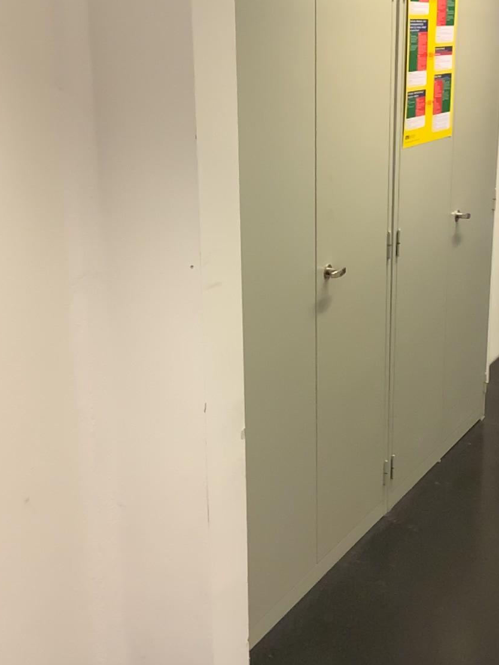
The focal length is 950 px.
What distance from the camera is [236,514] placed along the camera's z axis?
87.7 inches

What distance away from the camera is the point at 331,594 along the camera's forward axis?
2.85m

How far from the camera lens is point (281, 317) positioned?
2.55m

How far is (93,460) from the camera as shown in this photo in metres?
2.25

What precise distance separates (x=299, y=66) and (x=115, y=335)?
86 cm

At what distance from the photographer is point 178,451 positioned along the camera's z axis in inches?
83.6

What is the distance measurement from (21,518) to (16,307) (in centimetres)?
46

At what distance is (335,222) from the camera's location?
9.02 feet

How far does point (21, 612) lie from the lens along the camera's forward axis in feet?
6.96

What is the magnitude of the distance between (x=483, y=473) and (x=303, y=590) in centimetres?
105

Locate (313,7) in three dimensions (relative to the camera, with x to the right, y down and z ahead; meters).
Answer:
(0.16, -0.85, 2.44)

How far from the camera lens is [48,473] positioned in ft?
7.00

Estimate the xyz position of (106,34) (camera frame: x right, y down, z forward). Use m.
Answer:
(-0.29, -0.61, 1.95)

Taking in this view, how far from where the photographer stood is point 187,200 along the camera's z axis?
193 cm

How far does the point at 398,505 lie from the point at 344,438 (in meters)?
0.52

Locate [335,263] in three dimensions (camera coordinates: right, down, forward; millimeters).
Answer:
(252, -204, 2782)
